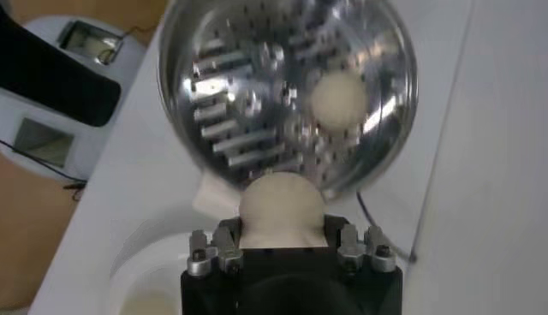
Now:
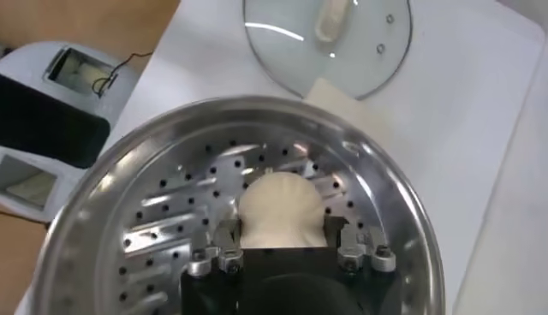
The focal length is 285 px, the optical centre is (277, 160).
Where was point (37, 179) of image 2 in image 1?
[51, 145]
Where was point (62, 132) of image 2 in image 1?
[80, 89]
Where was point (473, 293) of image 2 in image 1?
[442, 154]
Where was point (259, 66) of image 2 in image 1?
out of view
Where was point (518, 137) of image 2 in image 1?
[465, 38]
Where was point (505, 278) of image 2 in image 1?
[464, 143]
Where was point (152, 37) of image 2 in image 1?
[148, 14]
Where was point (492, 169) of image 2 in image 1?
[448, 61]
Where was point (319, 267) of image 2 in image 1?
on the gripper
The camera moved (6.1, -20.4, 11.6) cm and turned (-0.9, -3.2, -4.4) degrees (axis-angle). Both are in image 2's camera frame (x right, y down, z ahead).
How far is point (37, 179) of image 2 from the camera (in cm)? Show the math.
Same point in image 1: (51, 145)
Lens distortion: small
Corrected for the turn = (51, 145) rotated by (0.9, 3.2, 4.4) degrees = (77, 125)
Disparity in y = 125 − 179 = -54 px
Pixels from centre = 125 − 160 = -35 px
Depth = (focal length × move down − pixels from centre × move ahead) ÷ disparity = (285 × (-20.4) − (-35) × 11.6) ÷ (-54) = (-5814 − (-406)) ÷ (-54) = -5408 ÷ (-54) = 100.1 cm
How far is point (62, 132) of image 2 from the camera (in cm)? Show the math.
Same point in image 1: (80, 89)
Lens distortion: small
Corrected for the turn = (80, 89) rotated by (0.9, 3.2, 4.4) degrees = (108, 73)
Disparity in y = 73 − 132 = -59 px
Pixels from centre = 73 − 160 = -87 px
Depth = (focal length × move down − pixels from centre × move ahead) ÷ disparity = (285 × (-20.4) − (-87) × 11.6) ÷ (-59) = (-5814 − (-1009.2)) ÷ (-59) = -4804.8 ÷ (-59) = 81.4 cm
